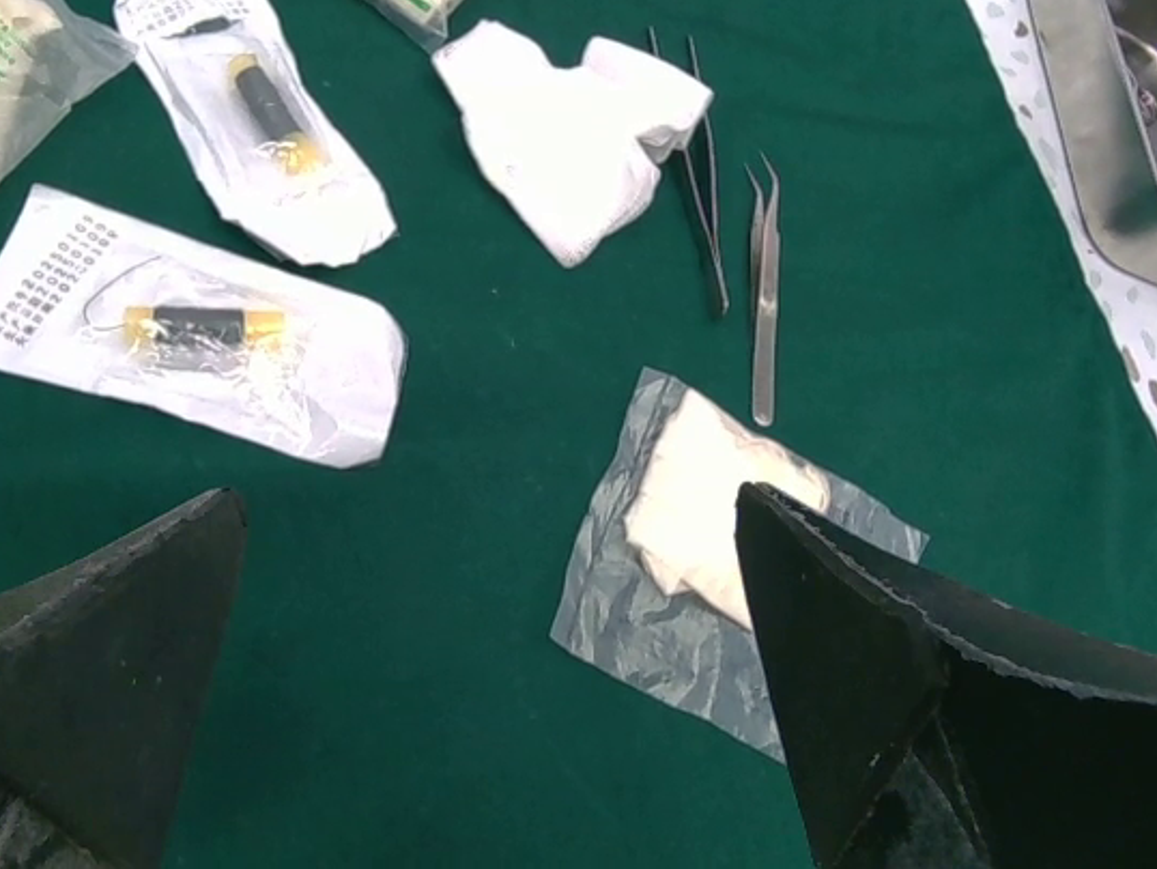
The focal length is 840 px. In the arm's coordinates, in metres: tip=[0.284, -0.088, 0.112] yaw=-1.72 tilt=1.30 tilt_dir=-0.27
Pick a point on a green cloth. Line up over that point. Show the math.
Green cloth: at (401, 719)
Where the gripper would land: (365, 587)
Gap right in the image ≈ 0.012 m
Gap up in the image ≈ -0.034 m
Image right, in the arm's axes = (cos(yaw), sin(yaw)) = (cos(-1.72), sin(-1.72)) = (-0.149, -0.989)
Image up, in the arm's axes = (-sin(yaw), cos(yaw)) = (0.989, -0.149)
Move = gap right × image right + gap up × image up = 0.012 × (-0.149, -0.989) + (-0.034) × (0.989, -0.149) = (-0.035, -0.007) m
Target = tip + move = (0.284, -0.088) + (-0.035, -0.007) = (0.249, -0.095) m
Length of the move = √((-0.035)² + (-0.007)²) = 0.036 m
Lined up already (within 0.02 m)? 0.036 ≥ 0.02, so no
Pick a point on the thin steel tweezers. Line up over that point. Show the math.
Thin steel tweezers: at (706, 211)
Where the gripper would land: (365, 587)
Gap right in the image ≈ 0.126 m
Gap up in the image ≈ 0.156 m
Image right, in the arm's axes = (cos(yaw), sin(yaw)) = (cos(-1.72), sin(-1.72)) = (-0.149, -0.989)
Image up, in the arm's axes = (-sin(yaw), cos(yaw)) = (0.989, -0.149)
Move = gap right × image right + gap up × image up = 0.126 × (-0.149, -0.989) + 0.156 × (0.989, -0.149) = (0.136, -0.148) m
Target = tip + move = (0.284, -0.088) + (0.136, -0.148) = (0.420, -0.236) m
Length of the move = √(0.136² + (-0.148)²) = 0.201 m
Lined up already (within 0.02 m)? 0.201 ≥ 0.02, so no
